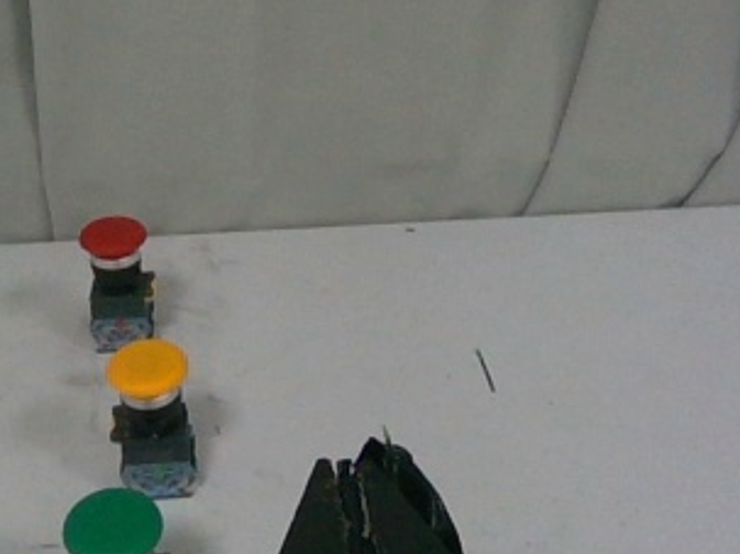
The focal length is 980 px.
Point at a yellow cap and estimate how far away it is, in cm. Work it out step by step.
Position in the image: (147, 369)
Endpoints: (108, 369), (186, 369)
Span in the image = 186 - 108 = 78 px
Real span: about 3.6 cm
Distance from the camera = focal length * real span / span in the image = 980 * 3.6 / 78 = 45.2 cm
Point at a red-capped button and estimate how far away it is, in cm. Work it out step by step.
Position in the image: (111, 237)
Endpoints: (79, 237), (145, 237)
Span in the image = 145 - 79 = 66 px
Real span: about 3.7 cm
Distance from the camera = focal length * real span / span in the image = 980 * 3.7 / 66 = 54.9 cm
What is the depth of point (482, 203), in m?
0.678
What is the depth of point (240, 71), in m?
0.599
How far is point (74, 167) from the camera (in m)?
0.637
